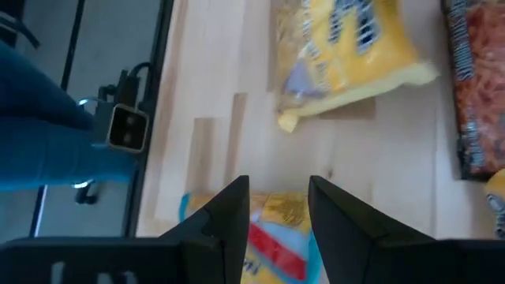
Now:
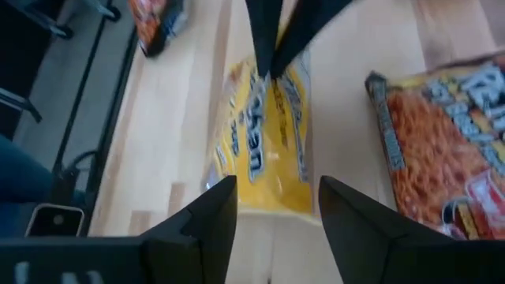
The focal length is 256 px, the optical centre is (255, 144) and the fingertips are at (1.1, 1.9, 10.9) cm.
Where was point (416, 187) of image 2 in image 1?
[481, 93]
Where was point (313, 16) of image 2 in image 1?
out of view
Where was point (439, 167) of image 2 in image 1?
out of view
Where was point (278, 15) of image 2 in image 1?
out of view
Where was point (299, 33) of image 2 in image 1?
out of view
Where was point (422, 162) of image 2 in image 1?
[494, 70]
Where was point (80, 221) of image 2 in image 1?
[145, 127]
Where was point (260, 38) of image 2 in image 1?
out of view
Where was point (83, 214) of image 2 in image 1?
[147, 120]
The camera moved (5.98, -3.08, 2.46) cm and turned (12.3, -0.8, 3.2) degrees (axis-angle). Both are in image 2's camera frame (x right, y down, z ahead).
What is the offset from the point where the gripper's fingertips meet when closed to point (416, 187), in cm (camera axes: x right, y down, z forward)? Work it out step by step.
In image 1: (481, 93)
Lens distortion: small
With the camera's turn undone = (481, 93) rotated by (-12.3, 0.8, -3.2) degrees = (480, 136)
Parallax in x = 480 - 416 = 64 px
Pixels from centre = 480 - 255 = 225 px
Depth = (focal length * move right - pixels from centre * move ahead) / parallax = (256 * 5.98 - 225 * 2.46) / 64 = (1530.88 - 553.5) / 64 = 977.38 / 64 = 15.3 cm
Right of the camera = (x - centre x) * depth / focal length = (416 - 255) * 15.3 / 256 = 9.6 cm
Down from the camera = (y - centre y) * depth / focal length = (187 - 144) * 15.3 / 256 = 2.6 cm
Offset = (right, down, depth) - fingertips = (9.6, 2.6, 15.3) - (1.1, 1.9, 10.9) = (8.5, 0.7, 4.4) cm
Would the fingertips close on that exact spot? no
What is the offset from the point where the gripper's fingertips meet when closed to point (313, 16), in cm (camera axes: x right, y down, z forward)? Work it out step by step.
In image 1: out of view, so can't triangulate
Depth ~ 10.4 cm
Right of the camera = (x - centre x) * depth / focal length = (313 - 255) * 10.4 / 256 = 2.4 cm
Down from the camera = (y - centre y) * depth / focal length = (16 - 144) * 10.4 / 256 = -5.2 cm
Offset = (right, down, depth) - fingertips = (2.4, -5.2, 10.4) - (1.1, 1.9, 10.9) = (1.3, -7.1, -0.5) cm
Would the fingertips close on that exact spot? no
